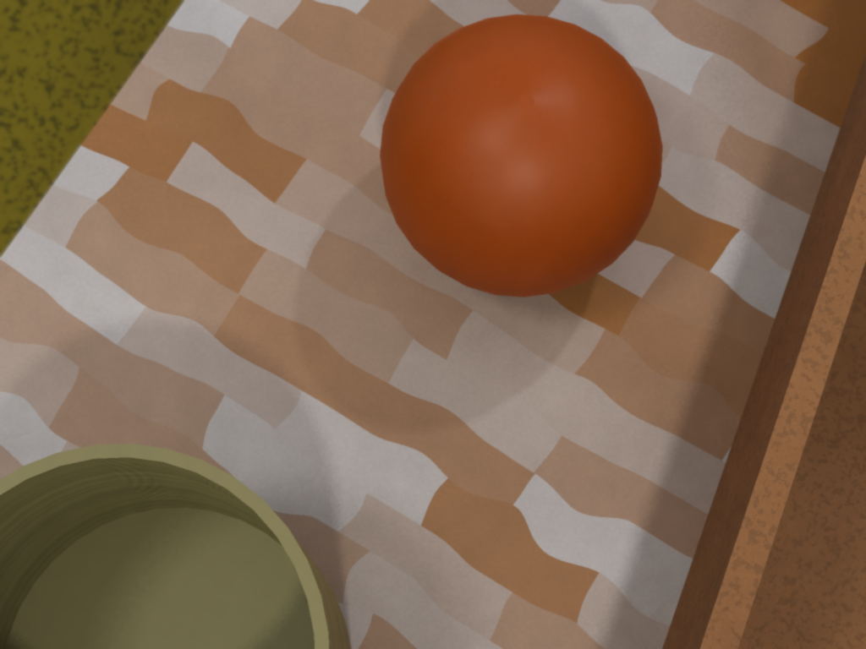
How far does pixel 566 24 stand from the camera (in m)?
0.389

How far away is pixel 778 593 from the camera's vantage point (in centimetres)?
40.5

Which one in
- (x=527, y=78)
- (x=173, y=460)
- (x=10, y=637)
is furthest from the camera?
(x=10, y=637)

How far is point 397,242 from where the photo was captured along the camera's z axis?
434 millimetres

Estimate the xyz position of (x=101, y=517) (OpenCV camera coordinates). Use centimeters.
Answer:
(-8.4, 4.9, 40.2)

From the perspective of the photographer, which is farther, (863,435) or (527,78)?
(863,435)

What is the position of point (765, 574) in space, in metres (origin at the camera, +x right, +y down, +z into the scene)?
(0.085, 0.064, 0.407)

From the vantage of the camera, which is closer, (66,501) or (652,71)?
(66,501)

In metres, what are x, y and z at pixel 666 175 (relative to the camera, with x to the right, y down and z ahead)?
(0.064, -0.041, 0.438)

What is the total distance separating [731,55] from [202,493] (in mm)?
194

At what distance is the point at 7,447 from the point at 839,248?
0.220m

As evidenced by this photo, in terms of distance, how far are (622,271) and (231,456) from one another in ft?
0.381

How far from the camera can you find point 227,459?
0.419 metres

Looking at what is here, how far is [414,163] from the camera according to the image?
0.379m

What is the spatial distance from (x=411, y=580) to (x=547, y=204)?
0.352ft

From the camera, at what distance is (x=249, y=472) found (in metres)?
0.418

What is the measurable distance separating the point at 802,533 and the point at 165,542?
6.47 inches

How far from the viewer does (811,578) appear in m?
0.406

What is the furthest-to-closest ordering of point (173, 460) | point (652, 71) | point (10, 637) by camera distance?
1. point (652, 71)
2. point (10, 637)
3. point (173, 460)

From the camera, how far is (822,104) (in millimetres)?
443

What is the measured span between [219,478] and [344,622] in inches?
3.11

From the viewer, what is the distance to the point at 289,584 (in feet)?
1.334
